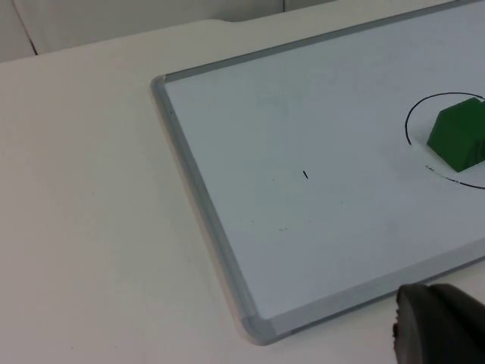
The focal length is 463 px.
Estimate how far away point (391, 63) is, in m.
0.63
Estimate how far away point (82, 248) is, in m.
0.46
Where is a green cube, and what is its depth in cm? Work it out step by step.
Pixel: (458, 137)
Edges: (455, 104), (455, 170)
Size in the image = 170 - 104 = 66 px
Physical size ≈ 6.9 cm
Distance = focal length * physical size / size in the image = 463 * 6.9 / 66 = 48.4 cm
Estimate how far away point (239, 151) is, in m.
0.53
